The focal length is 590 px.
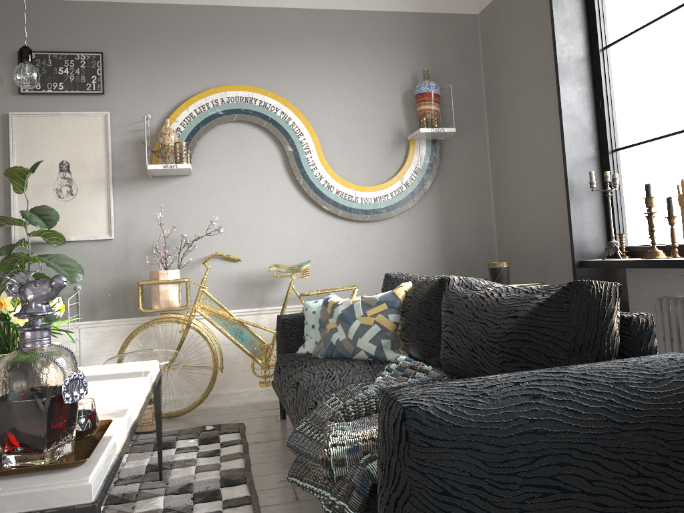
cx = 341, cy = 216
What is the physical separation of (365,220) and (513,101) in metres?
1.26

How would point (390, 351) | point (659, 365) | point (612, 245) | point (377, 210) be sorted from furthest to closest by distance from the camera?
point (377, 210), point (612, 245), point (390, 351), point (659, 365)

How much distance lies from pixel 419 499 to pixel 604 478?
1.36ft

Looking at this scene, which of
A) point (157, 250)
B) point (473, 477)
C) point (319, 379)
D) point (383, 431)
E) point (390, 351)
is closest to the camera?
point (473, 477)

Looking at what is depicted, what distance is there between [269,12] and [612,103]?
2.27 metres

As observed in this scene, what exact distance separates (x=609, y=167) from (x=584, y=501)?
2.43m

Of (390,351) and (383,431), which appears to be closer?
(383,431)

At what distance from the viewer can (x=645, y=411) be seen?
52.8 inches

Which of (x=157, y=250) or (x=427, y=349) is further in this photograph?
(x=157, y=250)

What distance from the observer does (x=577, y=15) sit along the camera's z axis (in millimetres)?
3415

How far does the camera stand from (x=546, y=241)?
362cm

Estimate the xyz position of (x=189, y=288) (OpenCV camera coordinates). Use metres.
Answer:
(-0.94, 0.44, 3.63)

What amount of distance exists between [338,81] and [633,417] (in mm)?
3172

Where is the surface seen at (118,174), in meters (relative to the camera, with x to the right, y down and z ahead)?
(-1.41, -0.27, 3.74)

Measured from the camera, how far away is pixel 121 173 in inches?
147

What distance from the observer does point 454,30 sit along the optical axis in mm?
4322

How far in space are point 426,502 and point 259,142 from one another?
9.90 ft

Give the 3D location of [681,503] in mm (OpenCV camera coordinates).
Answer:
(768, 651, 1336)

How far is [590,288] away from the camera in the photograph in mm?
1642

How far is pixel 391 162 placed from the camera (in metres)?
4.14

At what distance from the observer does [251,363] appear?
366 cm

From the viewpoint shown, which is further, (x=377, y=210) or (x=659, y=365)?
(x=377, y=210)

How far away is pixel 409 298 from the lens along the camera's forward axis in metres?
2.74
